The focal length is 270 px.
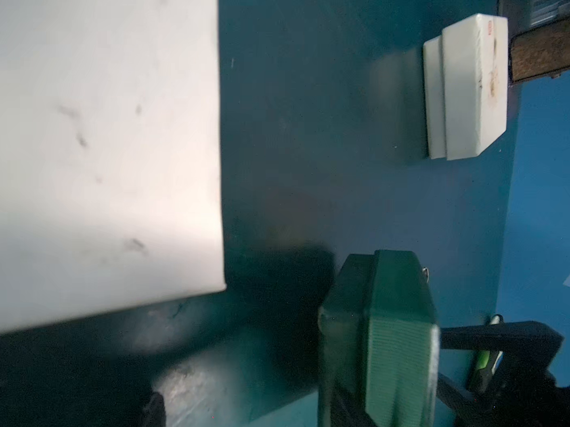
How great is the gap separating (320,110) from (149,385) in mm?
136

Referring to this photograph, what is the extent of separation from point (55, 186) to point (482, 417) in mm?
221

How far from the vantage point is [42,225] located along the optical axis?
0.180 feet

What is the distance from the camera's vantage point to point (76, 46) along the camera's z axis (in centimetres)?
5.8

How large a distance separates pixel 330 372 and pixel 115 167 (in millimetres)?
92

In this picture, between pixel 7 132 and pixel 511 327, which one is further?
pixel 511 327

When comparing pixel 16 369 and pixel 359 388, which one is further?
pixel 359 388

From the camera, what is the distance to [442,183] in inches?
11.06

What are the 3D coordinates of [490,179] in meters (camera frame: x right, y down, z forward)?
(0.280, -0.042, 0.423)

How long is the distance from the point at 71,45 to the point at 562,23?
0.531 m

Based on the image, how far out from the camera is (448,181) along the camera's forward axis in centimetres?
29.2

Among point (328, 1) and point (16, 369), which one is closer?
point (16, 369)

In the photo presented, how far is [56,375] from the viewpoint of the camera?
0.065m

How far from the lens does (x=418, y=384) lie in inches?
3.35

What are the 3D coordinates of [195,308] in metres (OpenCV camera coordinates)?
(-0.034, 0.034, 0.097)

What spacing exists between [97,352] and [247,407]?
0.240 feet

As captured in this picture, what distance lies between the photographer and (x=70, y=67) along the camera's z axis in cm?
5.7

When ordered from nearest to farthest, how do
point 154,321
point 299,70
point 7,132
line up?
1. point 7,132
2. point 154,321
3. point 299,70

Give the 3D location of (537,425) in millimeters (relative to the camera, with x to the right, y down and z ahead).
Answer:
(129, 103, 150)

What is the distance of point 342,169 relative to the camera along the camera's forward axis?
16.2cm

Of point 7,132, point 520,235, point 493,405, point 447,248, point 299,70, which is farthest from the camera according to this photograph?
point 520,235

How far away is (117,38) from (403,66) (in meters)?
0.199

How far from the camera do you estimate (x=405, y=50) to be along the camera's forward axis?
8.31 inches
